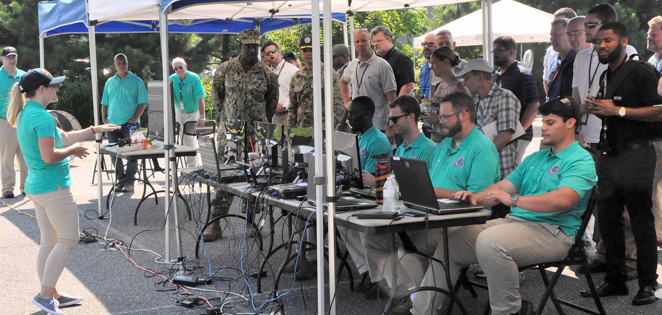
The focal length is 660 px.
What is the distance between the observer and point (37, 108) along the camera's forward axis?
15.1ft

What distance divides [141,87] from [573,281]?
22.4 feet

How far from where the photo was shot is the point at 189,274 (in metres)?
5.59

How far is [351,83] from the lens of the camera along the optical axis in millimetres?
7582

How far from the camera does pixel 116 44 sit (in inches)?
737

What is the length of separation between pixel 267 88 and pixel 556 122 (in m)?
3.64

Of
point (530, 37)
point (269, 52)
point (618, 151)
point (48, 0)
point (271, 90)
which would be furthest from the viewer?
point (48, 0)

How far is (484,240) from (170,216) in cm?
471

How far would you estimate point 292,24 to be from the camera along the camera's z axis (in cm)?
1055

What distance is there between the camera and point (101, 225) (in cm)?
759

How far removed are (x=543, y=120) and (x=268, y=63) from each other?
659cm

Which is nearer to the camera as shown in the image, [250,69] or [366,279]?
[366,279]

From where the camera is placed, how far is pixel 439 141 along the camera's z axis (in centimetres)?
629

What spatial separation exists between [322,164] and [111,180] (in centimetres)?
769

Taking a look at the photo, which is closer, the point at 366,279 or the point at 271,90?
the point at 366,279

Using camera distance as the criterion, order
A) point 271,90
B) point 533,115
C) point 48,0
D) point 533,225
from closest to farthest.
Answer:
point 533,225 < point 533,115 < point 271,90 < point 48,0

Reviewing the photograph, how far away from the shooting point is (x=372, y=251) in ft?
14.4

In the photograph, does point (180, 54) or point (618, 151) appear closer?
point (618, 151)

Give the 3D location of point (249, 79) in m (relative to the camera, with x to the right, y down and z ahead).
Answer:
(-0.84, -0.80, 6.73)

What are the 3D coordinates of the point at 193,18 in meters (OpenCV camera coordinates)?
(-1.88, -1.90, 9.00)

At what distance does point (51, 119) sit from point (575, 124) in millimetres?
3472

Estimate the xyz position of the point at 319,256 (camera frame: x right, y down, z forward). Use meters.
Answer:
(-0.07, 0.59, 3.93)

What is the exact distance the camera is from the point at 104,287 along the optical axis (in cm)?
528
